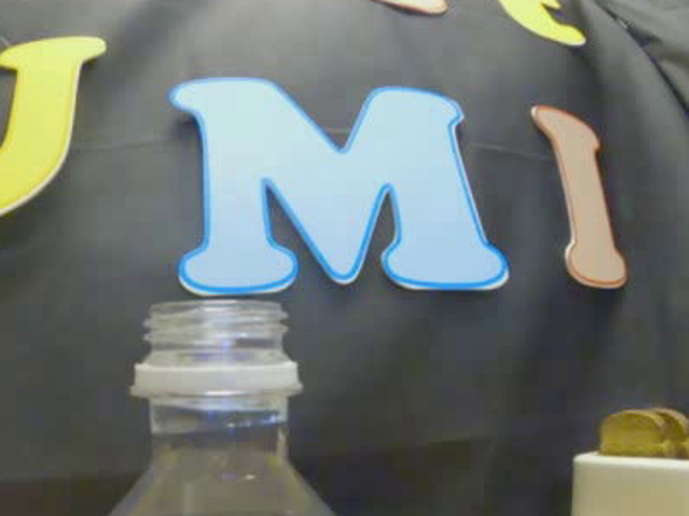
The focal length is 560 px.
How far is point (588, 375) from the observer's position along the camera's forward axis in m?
0.658

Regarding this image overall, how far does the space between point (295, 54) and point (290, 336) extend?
1.468 ft

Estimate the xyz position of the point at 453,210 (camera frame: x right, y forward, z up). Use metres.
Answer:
(0.133, 0.663, 0.070)

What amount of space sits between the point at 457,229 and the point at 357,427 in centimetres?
28.9

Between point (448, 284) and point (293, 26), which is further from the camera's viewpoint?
point (293, 26)

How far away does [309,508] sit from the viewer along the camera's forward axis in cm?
9.6

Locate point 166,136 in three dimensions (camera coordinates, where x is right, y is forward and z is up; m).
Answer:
(-0.194, 0.611, 0.169)

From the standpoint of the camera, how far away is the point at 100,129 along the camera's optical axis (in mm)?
595

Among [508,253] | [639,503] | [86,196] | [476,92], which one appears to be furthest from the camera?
[476,92]

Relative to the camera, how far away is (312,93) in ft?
2.270

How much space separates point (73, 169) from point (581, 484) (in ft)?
2.297

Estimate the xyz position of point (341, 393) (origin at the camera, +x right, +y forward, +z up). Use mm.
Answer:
(-1, 548, -155)

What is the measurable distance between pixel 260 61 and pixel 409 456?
0.584 meters

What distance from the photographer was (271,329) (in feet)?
0.341

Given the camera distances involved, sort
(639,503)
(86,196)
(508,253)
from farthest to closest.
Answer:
1. (508,253)
2. (86,196)
3. (639,503)

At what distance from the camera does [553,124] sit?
81.6cm

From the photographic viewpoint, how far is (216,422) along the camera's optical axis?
0.302ft

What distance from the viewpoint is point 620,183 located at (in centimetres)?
82.3

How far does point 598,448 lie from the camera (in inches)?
24.75

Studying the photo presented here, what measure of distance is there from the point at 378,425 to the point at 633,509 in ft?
0.989

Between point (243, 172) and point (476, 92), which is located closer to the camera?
point (243, 172)

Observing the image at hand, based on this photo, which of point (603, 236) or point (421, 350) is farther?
point (603, 236)

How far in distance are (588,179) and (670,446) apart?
1.518 feet
